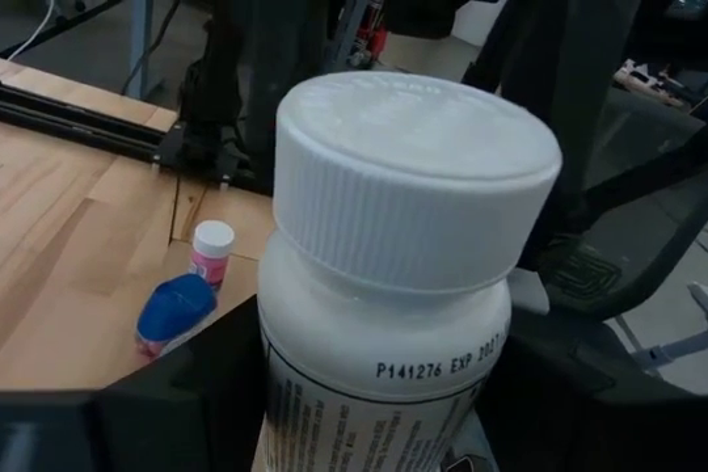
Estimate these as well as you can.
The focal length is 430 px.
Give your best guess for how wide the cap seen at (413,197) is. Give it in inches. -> approx. 1.6 in
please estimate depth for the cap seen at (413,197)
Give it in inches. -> approx. 2.2 in
